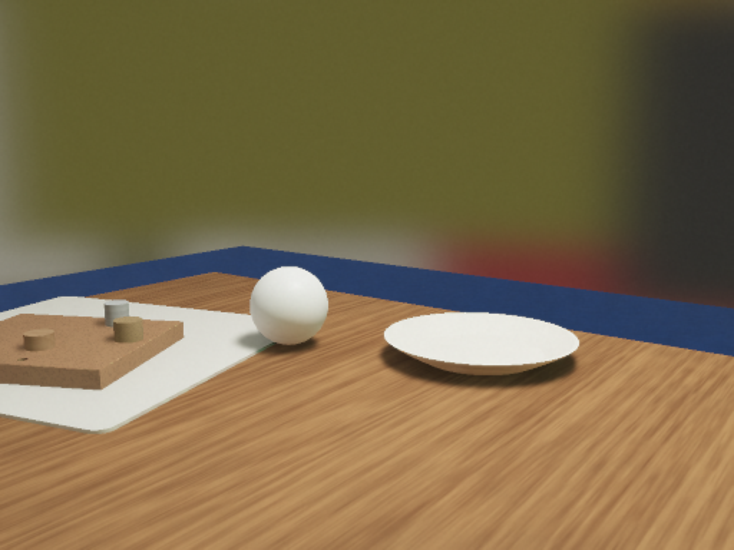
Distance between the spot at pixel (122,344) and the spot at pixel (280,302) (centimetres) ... 12.7
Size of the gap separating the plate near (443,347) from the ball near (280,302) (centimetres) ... 5.2
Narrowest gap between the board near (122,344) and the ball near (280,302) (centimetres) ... 6.6
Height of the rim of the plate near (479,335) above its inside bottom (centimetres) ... 1.4
